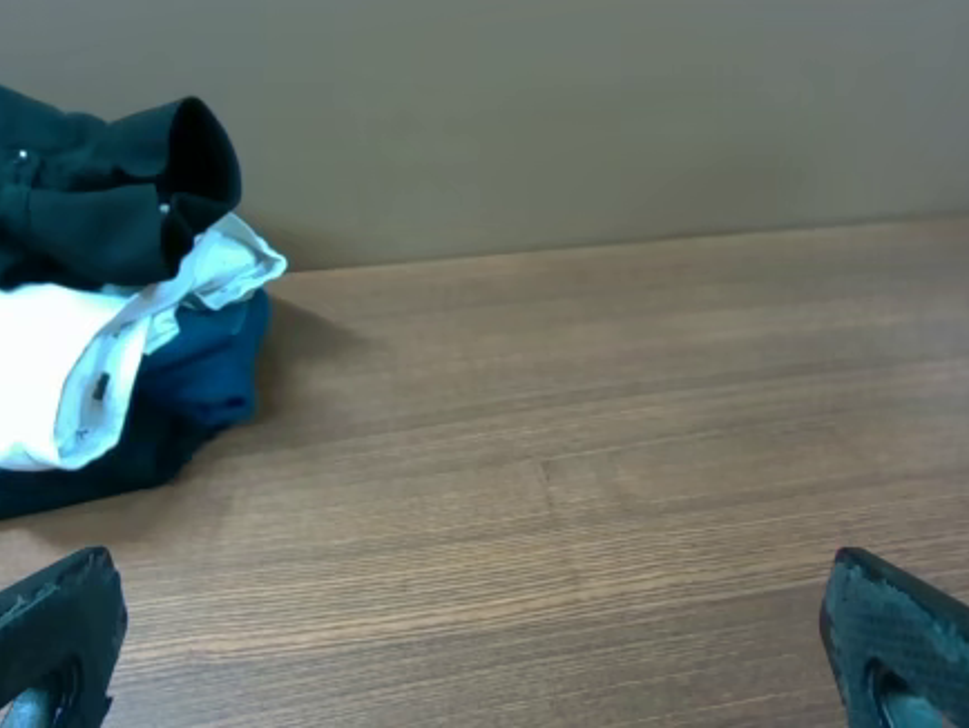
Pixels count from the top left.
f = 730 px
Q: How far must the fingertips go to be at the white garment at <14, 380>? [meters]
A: Estimated at 0.30m.
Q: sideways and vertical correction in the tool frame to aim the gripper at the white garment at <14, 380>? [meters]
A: You'd move 0.20m left and 0.09m down.
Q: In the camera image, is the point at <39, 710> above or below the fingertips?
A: The point at <39, 710> appears below the fingertips in the camera image.
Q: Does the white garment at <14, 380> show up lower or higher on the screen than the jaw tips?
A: The white garment at <14, 380> is higher in the camera image.
